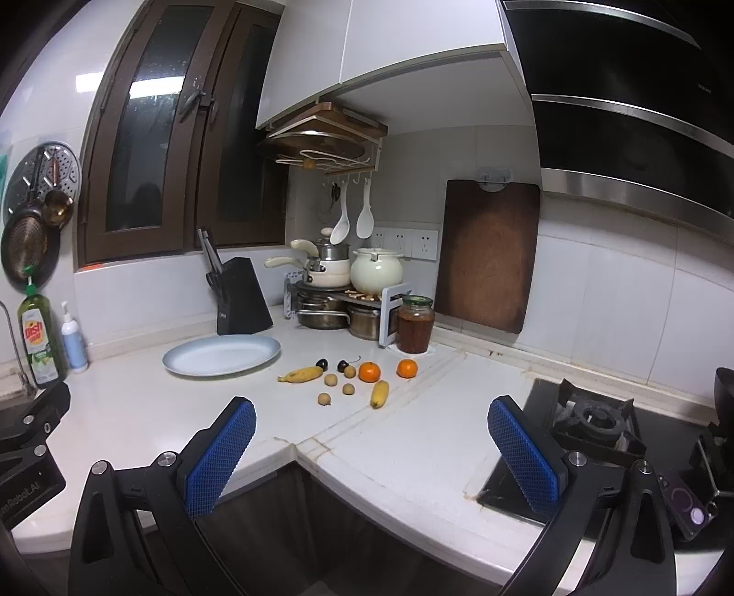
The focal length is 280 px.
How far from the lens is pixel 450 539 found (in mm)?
239

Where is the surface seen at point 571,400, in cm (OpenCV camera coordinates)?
(41.4, 17.7, 45.7)

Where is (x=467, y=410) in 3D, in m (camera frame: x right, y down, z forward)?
(0.188, 0.186, 0.509)

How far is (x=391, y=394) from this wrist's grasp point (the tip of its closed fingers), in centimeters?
44.8

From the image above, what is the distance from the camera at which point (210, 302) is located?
0.794 meters

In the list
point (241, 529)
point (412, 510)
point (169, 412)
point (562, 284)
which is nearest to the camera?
point (412, 510)

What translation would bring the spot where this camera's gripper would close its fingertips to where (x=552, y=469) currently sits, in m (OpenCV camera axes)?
(0.052, 0.009, -0.068)

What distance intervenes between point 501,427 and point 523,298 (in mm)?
653

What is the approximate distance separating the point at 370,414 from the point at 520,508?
0.307 meters

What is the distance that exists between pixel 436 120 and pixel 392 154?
21.6 cm

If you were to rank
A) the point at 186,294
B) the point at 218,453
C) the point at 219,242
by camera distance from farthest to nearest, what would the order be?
the point at 219,242, the point at 186,294, the point at 218,453

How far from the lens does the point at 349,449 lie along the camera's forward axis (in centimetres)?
39.6

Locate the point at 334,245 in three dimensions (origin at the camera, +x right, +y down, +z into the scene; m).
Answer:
(-0.116, -0.220, 0.869)

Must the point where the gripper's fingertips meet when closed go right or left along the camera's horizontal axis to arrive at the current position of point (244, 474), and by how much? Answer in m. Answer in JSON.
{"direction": "left", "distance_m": 0.182}

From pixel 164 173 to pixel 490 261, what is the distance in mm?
965

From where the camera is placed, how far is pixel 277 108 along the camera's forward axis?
2.089 ft

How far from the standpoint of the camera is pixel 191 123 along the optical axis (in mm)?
580

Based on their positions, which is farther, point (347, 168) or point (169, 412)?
point (347, 168)

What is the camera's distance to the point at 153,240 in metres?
0.621

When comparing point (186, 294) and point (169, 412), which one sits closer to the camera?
point (169, 412)

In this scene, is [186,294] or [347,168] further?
[347,168]

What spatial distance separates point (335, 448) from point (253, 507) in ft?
0.640

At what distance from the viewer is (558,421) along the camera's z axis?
0.385 meters

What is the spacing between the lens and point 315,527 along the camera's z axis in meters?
0.481

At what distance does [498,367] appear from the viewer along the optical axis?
69.3cm

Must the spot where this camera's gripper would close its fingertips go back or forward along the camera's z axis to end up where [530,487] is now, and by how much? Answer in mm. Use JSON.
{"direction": "back", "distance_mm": 61}

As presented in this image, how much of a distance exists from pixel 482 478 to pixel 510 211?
61.5 centimetres
